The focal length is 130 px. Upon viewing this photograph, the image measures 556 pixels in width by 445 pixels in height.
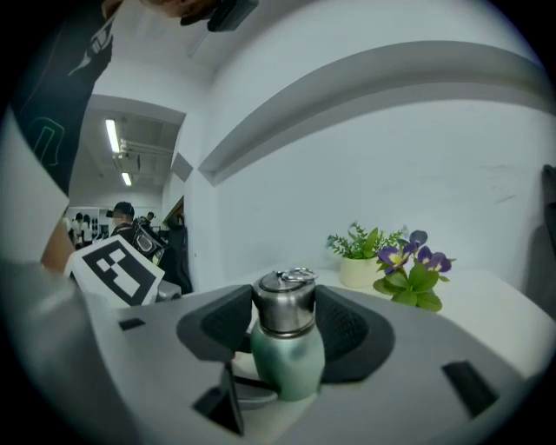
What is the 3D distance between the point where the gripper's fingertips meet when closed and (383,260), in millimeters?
155

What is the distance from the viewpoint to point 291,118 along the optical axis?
1.831ft

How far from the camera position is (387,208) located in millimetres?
351

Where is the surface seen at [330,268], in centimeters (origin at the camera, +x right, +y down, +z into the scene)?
(19.0, 17.8, 47.7)

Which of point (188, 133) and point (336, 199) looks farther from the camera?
point (188, 133)

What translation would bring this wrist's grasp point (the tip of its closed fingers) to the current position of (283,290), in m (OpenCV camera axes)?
(0.009, 0.001, -0.008)

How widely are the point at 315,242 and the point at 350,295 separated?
44.8 centimetres

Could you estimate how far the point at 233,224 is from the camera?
91.1cm

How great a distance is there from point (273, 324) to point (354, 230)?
13.96 inches

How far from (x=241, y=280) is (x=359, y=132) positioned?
2.274 feet

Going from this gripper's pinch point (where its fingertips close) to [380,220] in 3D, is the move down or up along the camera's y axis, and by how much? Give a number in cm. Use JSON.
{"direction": "up", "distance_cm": 6.2}

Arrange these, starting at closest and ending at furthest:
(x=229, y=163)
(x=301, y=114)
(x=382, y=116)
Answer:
(x=382, y=116), (x=301, y=114), (x=229, y=163)

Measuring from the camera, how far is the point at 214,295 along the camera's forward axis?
0.080 meters

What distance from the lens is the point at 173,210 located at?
248.1cm

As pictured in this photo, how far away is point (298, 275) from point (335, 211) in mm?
406

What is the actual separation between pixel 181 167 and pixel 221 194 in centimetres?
58.3

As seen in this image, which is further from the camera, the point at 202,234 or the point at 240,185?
the point at 202,234

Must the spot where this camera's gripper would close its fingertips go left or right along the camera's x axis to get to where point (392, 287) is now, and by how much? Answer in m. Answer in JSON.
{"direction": "right", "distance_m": 0.145}

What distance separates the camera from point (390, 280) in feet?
0.407

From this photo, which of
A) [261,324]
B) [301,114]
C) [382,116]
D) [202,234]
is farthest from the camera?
[202,234]

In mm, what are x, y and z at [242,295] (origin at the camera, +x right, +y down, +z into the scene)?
(-30, 57, 93)

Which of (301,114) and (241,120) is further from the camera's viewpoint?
(241,120)

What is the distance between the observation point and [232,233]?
92.4 centimetres

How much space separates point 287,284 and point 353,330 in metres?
0.059

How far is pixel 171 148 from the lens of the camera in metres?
2.443

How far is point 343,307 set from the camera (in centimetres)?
7.0

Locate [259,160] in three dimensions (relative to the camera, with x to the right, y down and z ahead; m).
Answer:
(-0.129, -0.367, 0.717)
